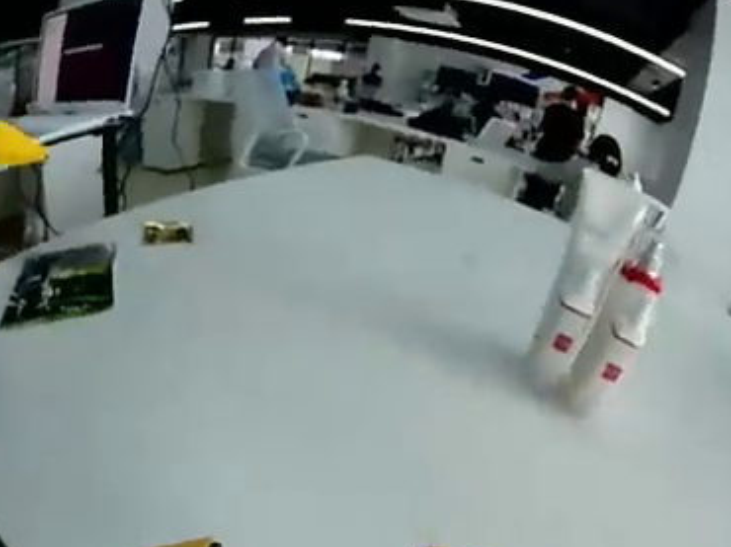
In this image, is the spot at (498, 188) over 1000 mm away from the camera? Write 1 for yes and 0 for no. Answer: 1
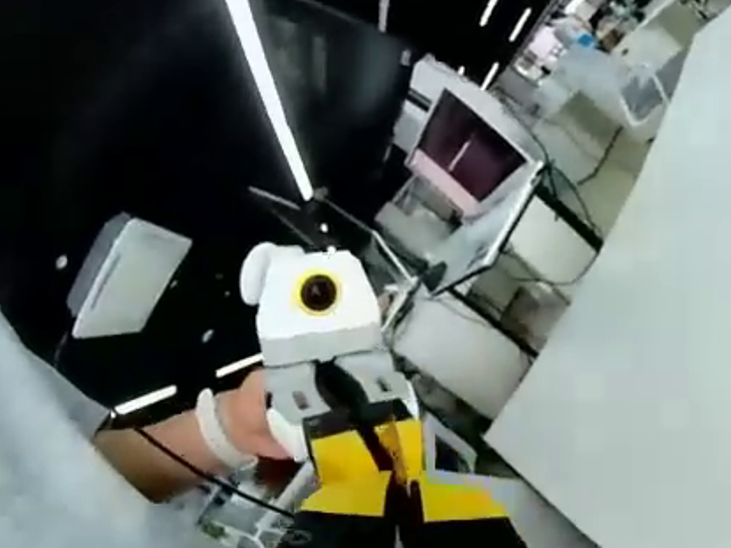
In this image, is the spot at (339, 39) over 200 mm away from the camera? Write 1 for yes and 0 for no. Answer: 1
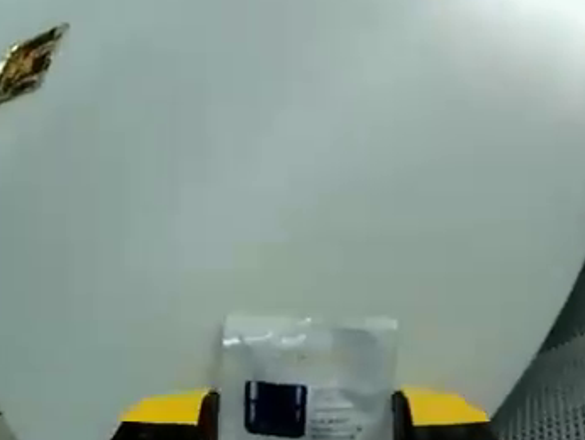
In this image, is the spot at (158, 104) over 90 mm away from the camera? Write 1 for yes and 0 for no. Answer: 1
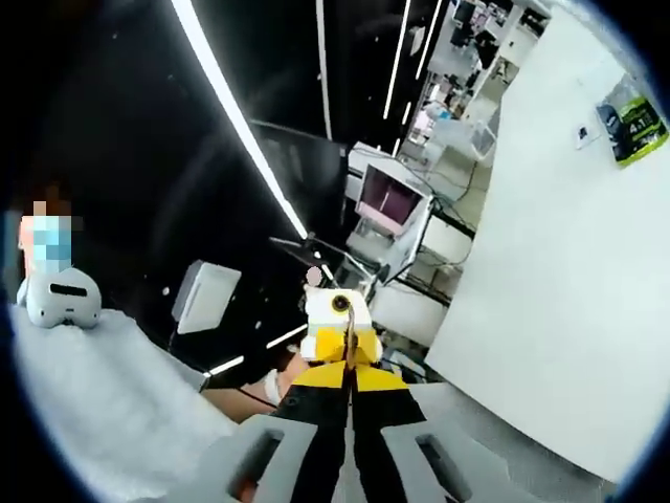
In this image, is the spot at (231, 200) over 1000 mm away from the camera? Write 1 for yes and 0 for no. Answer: 1
